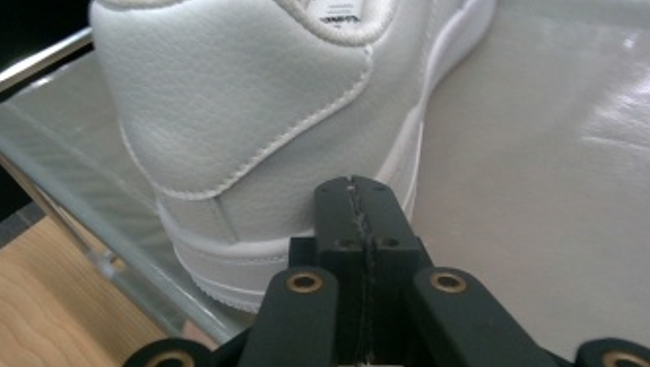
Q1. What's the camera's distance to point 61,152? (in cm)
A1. 21.3 centimeters

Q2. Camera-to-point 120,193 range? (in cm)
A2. 18.5 centimeters

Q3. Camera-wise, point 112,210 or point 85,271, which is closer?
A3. Point 112,210

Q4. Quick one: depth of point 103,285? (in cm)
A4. 38.3 centimeters

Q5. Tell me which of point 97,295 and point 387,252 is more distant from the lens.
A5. Point 97,295

